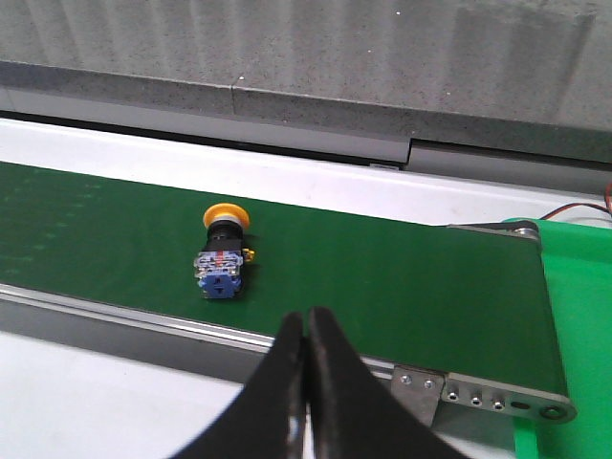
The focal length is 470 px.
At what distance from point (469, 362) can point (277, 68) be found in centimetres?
45.4

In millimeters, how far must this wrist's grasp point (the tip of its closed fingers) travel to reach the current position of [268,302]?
249

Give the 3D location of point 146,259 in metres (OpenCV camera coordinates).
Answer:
(-0.130, 0.034, 0.394)

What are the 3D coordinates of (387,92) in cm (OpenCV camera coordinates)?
(10.4, -15.5, 58.2)

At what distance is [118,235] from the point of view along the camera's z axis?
0.416 meters

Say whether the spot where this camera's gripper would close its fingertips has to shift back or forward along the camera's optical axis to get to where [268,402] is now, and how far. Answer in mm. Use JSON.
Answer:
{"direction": "back", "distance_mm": 43}

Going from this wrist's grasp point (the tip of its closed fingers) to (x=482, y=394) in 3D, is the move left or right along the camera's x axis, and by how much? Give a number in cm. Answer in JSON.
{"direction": "right", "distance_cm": 11.5}

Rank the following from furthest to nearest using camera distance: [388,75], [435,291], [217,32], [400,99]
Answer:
[217,32] > [388,75] > [400,99] > [435,291]

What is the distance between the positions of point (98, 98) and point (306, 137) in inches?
11.24

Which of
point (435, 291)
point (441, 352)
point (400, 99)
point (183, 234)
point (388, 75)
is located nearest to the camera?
point (441, 352)

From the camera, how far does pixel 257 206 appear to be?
44.8 cm

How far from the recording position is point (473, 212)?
554mm

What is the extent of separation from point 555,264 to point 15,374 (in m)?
0.513

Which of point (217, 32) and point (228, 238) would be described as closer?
point (228, 238)

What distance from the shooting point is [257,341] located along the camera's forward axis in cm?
34.2

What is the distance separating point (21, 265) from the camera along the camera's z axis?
1.281ft

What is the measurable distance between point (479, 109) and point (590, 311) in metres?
0.246

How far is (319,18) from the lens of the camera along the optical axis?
0.784 meters

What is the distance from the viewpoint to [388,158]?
2.047 feet

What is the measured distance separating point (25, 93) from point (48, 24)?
185mm

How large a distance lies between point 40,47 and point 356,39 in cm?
46.6

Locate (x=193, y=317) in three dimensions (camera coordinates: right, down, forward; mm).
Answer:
(-81, 74, 352)

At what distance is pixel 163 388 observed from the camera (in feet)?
1.270

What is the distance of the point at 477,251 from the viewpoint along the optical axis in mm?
402

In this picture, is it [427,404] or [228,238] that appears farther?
[228,238]

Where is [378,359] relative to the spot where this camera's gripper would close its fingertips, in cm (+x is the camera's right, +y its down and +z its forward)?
(4.9, 6.5, 20.9)

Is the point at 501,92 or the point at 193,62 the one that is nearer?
the point at 501,92
